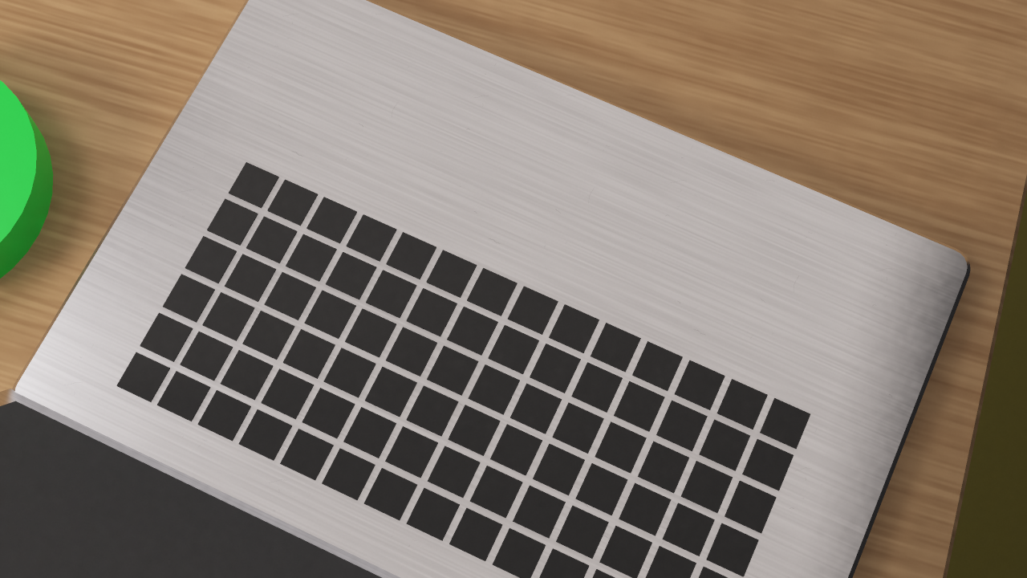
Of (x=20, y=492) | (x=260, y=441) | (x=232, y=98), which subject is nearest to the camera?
(x=20, y=492)

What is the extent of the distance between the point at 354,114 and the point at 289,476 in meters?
0.163

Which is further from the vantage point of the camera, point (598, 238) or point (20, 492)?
point (598, 238)

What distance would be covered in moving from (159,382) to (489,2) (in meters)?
0.230

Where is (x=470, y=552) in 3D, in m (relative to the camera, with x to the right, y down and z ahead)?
(-0.017, 0.105, 0.569)

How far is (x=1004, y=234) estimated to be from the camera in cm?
62.9

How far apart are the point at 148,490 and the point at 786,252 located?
280 millimetres

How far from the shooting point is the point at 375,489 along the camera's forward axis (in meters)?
0.576

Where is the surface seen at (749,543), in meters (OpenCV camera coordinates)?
(0.094, 0.101, 0.571)

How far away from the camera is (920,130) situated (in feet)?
2.116

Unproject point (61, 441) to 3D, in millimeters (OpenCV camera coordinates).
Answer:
(-176, 59, 558)

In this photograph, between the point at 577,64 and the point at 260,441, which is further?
the point at 577,64

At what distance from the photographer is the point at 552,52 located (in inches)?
25.82

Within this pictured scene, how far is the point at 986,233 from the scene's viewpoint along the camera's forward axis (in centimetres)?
62.9

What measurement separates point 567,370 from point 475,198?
0.086m

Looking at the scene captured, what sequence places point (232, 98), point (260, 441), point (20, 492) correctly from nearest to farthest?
point (20, 492) < point (260, 441) < point (232, 98)

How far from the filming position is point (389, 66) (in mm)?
639

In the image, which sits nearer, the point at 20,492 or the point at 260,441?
the point at 20,492

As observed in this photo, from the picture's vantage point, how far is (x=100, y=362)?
0.594m

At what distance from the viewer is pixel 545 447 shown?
58.4 cm

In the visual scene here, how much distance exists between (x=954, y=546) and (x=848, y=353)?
0.999 feet

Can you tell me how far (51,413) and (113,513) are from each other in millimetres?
87

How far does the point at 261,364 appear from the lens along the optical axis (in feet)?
1.945
